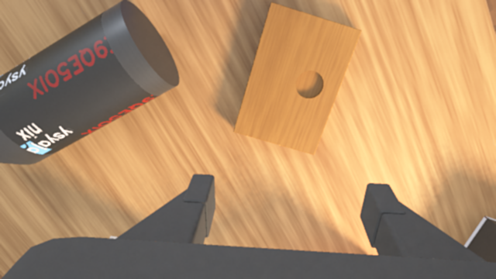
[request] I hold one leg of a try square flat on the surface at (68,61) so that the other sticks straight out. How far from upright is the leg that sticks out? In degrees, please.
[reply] Approximately 23 degrees
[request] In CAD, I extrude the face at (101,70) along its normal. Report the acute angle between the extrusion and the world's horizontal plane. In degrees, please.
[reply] Approximately 85 degrees
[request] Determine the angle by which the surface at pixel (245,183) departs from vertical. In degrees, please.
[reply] Approximately 90 degrees
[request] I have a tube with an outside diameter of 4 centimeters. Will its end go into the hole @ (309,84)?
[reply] No
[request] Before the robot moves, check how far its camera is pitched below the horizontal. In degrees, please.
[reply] Approximately 72 degrees
